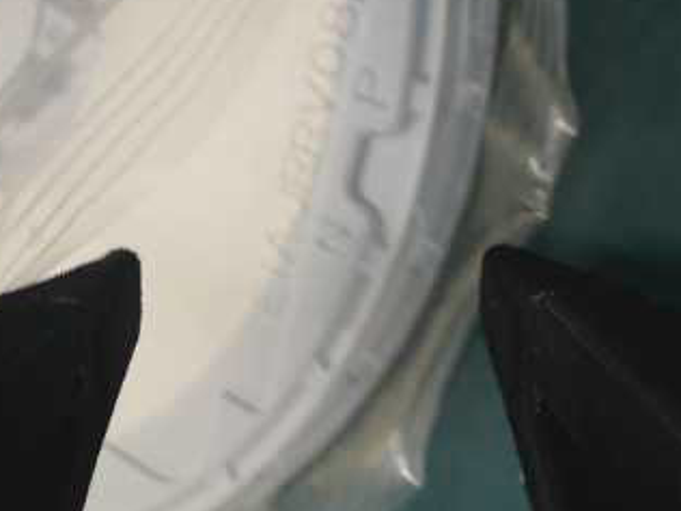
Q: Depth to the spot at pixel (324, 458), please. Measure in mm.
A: 187 mm
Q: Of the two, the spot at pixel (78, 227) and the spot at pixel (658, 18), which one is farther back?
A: the spot at pixel (78, 227)
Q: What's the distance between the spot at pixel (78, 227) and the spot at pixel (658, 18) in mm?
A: 89 mm
